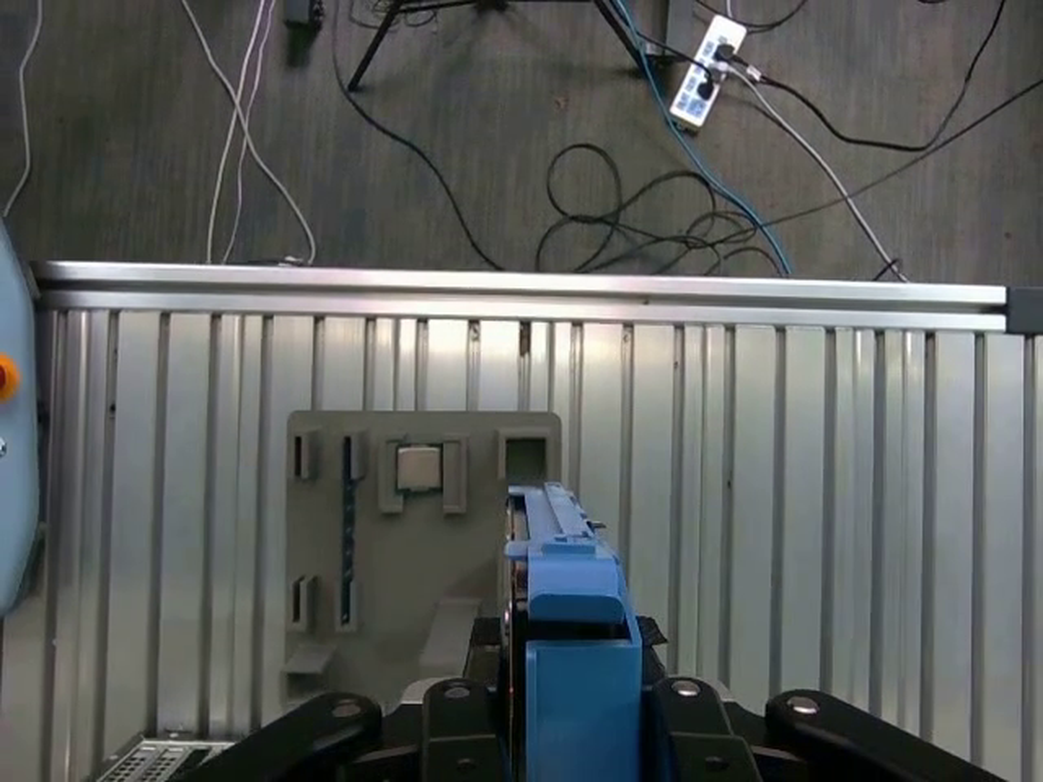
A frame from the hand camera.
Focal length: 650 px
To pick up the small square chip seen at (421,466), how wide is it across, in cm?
3.2 cm.

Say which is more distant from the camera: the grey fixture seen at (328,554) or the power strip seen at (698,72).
The power strip.

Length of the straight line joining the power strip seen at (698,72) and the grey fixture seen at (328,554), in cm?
128.1 cm.

